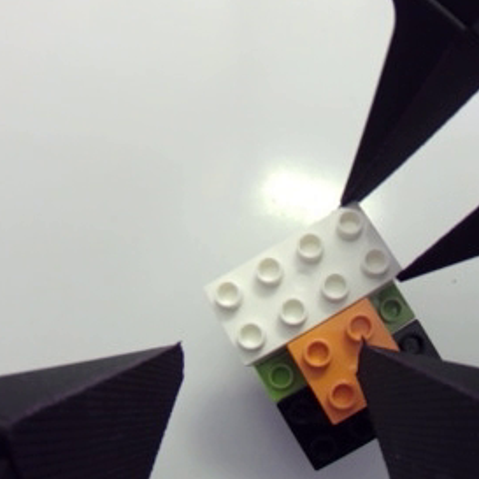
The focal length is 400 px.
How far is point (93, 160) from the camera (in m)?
0.241
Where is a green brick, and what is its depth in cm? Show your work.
Location: (279, 374)
Edge pixels: (270, 355), (290, 394)
Apparent size = √((290 − 270)² + (394 − 355)²) = 44 px
Physical size ≈ 1.5 cm
Distance = focal length × physical size / apparent size = 400 × 1.5 / 44 = 13.6 cm
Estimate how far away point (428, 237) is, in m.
0.226
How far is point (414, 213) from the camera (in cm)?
23.2
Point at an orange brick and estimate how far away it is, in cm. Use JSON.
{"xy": [327, 348], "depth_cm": 11.9}
